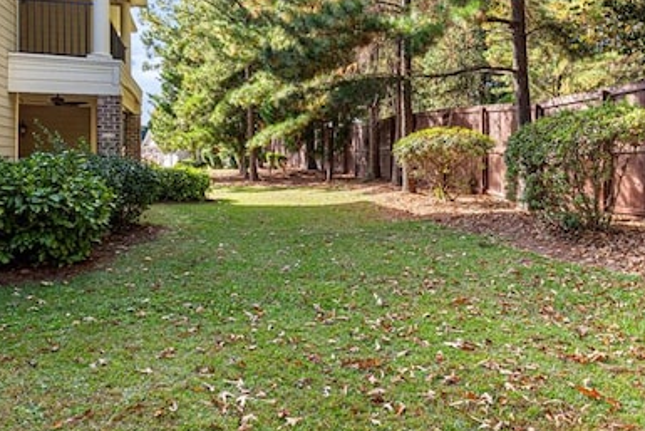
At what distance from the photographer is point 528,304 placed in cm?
550

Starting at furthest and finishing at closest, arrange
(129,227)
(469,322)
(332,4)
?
(332,4)
(129,227)
(469,322)

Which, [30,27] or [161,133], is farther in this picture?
[161,133]

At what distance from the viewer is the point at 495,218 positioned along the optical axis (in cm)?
980

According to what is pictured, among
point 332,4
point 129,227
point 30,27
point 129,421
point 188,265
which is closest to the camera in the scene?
point 129,421

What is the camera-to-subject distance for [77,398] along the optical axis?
3.74m

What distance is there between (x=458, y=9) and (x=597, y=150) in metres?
3.38

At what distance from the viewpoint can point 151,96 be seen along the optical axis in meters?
34.7

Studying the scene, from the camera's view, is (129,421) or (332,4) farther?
(332,4)

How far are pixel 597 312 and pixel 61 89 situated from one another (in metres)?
10.0

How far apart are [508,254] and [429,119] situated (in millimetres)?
9246

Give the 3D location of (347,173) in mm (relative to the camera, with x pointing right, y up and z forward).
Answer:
(1000, 1613, 24367)

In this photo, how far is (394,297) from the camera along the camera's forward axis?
588cm

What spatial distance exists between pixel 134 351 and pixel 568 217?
215 inches

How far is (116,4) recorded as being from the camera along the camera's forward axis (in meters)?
17.2

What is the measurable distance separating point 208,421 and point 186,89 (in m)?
24.5

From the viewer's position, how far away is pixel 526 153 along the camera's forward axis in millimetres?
8232

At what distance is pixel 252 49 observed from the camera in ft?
58.1

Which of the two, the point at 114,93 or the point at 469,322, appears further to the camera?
the point at 114,93

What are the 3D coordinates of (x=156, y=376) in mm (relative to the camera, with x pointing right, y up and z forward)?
(-1039, -1016, 4055)

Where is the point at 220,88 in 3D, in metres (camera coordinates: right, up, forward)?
(-3.52, 4.42, 22.31)

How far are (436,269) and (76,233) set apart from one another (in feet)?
13.0

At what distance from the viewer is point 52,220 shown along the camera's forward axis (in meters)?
6.80
